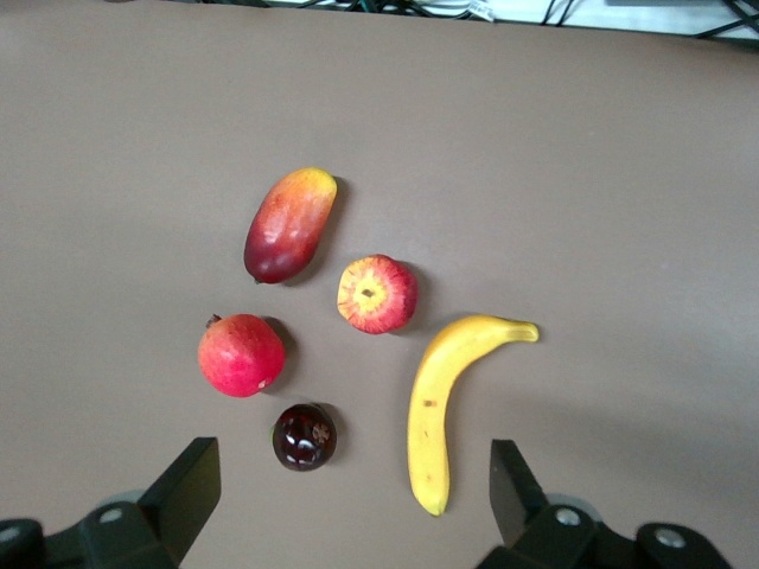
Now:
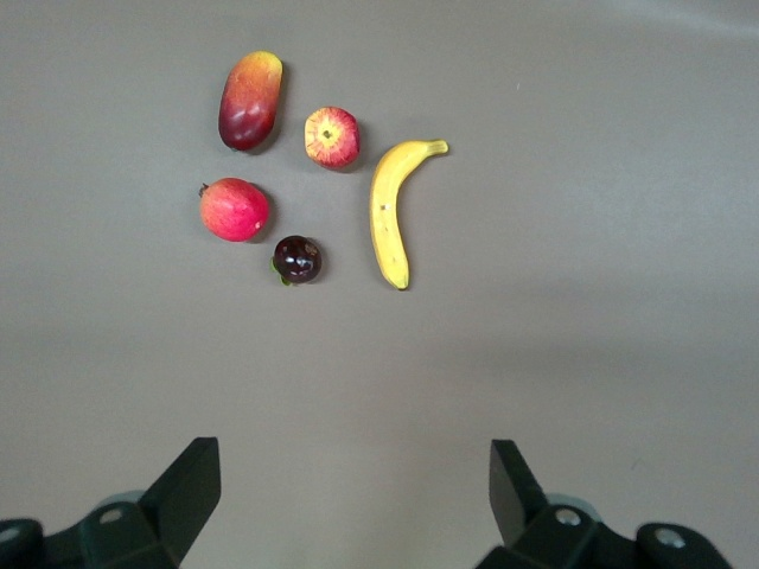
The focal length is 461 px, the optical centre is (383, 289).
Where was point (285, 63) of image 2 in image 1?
[344, 182]
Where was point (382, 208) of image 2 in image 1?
[426, 403]
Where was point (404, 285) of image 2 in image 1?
[438, 511]
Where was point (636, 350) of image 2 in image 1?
out of view
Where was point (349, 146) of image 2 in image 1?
[393, 315]
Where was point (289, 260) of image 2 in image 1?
[290, 440]
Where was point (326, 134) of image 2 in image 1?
[367, 293]
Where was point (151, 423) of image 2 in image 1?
out of view
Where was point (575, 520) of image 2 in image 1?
on the gripper
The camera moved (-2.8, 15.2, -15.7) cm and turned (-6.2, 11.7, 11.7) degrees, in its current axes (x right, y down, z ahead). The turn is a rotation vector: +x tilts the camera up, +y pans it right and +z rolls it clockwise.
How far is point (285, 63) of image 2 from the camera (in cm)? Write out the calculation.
Match in image 1: (344, 182)
Lens distortion: small
Corrected for the turn = (344, 182) rotated by (6.2, -11.7, -11.7) degrees = (216, 143)
Disparity in y = 143 − 63 = 80 px
Pixels from centre = 143 − 289 = -146 px
Depth = (focal length × move down − pixels from centre × move ahead) / disparity = (461 × 15.2 − (-146) × (-15.7)) / 80 = (7007.2 − 2292.2) / 80 = 4715 / 80 = 58.9 cm
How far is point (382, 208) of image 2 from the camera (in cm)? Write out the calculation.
Match in image 1: (426, 403)
Lens distortion: small
Corrected for the turn = (426, 403) rotated by (6.2, -11.7, -11.7) degrees = (349, 350)
Disparity in y = 350 − 208 = 142 px
Pixels from centre = 350 − 289 = 61 px
Depth = (focal length × move down − pixels from centre × move ahead) / disparity = (461 × 15.2 − 61 × (-15.7)) / 142 = (7007.2 − (-957.7)) / 142 = 7964.9 / 142 = 56.1 cm
